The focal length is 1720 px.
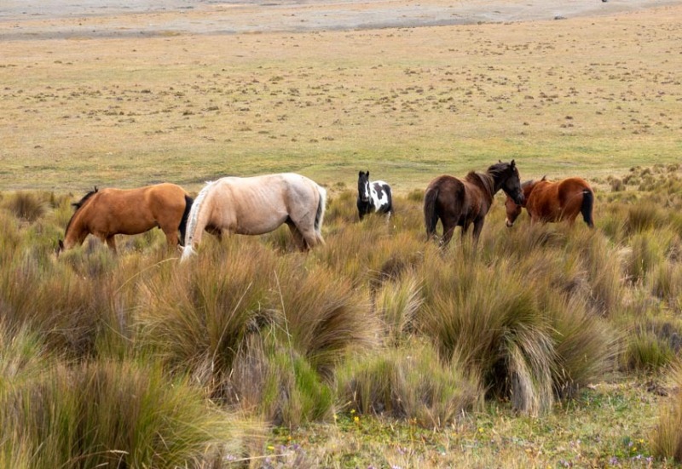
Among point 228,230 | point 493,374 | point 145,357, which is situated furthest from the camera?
point 228,230

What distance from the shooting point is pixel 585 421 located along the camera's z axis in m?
11.3

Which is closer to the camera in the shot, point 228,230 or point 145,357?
point 145,357

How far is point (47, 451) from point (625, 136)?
7002cm

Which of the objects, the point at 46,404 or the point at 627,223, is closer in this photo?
the point at 46,404

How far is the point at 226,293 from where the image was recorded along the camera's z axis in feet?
39.1

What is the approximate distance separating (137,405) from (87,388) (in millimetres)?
261

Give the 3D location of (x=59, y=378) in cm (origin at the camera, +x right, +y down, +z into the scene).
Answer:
(-136, 69, 827)

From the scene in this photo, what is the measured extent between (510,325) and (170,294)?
8.44ft

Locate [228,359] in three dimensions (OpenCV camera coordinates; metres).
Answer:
(-0.76, 0.84, 11.53)

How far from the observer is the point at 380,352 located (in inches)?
489

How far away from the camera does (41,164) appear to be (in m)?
61.8

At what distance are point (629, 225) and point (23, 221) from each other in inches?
478

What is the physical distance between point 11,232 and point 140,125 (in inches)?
2225

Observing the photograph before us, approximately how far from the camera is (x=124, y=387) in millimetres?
8281

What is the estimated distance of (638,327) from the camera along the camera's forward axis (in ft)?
48.8

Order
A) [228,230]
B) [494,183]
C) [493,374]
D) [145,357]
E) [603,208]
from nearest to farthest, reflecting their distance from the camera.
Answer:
[145,357] → [493,374] → [228,230] → [494,183] → [603,208]

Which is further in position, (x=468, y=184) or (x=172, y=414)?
(x=468, y=184)

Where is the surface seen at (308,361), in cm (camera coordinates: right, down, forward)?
(-23, 88, 1194)

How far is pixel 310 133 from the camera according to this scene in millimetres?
76375

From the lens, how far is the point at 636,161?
64.6 metres

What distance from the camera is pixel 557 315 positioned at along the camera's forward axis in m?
13.2

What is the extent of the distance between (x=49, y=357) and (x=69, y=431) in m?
2.94
